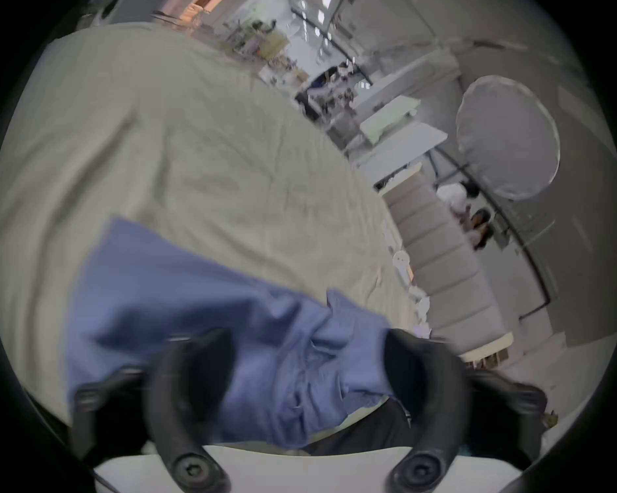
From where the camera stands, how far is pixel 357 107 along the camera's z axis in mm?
4347

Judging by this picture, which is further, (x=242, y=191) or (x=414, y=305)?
(x=414, y=305)

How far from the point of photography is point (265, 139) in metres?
0.348

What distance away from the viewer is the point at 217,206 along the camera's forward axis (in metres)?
0.189

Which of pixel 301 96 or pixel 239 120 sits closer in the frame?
pixel 239 120

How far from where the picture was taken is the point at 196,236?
0.507 feet

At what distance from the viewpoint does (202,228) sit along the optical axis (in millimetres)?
164

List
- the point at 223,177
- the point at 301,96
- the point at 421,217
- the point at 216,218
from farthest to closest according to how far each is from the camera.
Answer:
1. the point at 301,96
2. the point at 421,217
3. the point at 223,177
4. the point at 216,218

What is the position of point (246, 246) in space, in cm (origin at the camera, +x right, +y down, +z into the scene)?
(-6.8, 0.0, 19.9)

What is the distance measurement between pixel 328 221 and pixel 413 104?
4.306 m

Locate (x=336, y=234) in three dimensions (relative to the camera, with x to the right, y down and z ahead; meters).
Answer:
(0.061, -0.026, 0.396)

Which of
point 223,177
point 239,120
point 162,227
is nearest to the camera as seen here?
point 162,227

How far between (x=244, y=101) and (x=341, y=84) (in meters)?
3.898

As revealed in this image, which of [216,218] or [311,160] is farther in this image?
[311,160]

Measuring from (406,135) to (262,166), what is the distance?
142.41 inches

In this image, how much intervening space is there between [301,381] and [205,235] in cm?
17.3

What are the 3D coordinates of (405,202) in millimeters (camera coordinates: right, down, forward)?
(613, -281, 1061)

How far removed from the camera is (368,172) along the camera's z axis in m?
3.032

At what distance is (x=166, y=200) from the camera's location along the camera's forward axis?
0.140 m

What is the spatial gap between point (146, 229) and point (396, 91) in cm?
661.3

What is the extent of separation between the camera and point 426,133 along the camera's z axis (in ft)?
7.654

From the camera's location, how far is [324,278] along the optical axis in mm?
287

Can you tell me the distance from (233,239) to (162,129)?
17.7 cm
